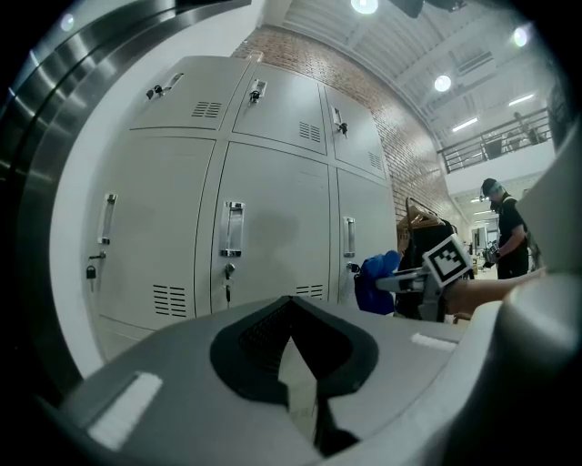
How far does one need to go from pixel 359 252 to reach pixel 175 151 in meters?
0.522

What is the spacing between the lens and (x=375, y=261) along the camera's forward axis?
0.876 feet

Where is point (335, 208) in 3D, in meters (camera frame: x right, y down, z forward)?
(0.114, -0.062, 0.347)

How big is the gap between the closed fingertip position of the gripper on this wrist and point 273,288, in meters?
0.176

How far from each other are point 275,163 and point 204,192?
171 mm

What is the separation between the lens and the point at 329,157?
365 mm

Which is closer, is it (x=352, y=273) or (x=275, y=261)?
(x=275, y=261)

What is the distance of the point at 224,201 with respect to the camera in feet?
0.826

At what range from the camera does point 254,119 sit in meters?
0.292

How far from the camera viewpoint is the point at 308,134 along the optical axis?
1.146 ft

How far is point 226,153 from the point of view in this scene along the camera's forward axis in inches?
10.30

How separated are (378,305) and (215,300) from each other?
337 millimetres

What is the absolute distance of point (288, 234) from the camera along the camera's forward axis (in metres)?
0.294

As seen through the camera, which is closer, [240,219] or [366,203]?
[240,219]

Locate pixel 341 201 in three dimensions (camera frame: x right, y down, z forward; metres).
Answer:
(0.137, -0.085, 0.359)

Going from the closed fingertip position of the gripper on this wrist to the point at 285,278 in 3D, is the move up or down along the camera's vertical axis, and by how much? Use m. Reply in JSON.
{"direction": "down", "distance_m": 0.043}

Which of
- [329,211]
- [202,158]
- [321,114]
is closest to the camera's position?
[202,158]

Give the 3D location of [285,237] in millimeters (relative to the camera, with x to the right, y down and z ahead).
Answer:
(-14, 10, 290)

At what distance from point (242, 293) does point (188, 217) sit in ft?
0.585

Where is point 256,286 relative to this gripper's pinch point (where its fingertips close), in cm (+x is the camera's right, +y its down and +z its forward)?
(-7.7, 5.4, 14.8)

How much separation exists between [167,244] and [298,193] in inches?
11.56

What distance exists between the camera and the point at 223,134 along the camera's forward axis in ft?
0.856

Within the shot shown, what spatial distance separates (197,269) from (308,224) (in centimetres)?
24.9

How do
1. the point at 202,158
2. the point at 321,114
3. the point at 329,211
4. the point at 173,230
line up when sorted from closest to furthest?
the point at 173,230
the point at 202,158
the point at 329,211
the point at 321,114

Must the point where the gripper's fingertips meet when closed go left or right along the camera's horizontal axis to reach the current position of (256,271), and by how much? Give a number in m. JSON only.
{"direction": "left", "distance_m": 0.077}

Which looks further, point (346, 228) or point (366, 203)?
point (366, 203)

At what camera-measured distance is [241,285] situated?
24.7 cm
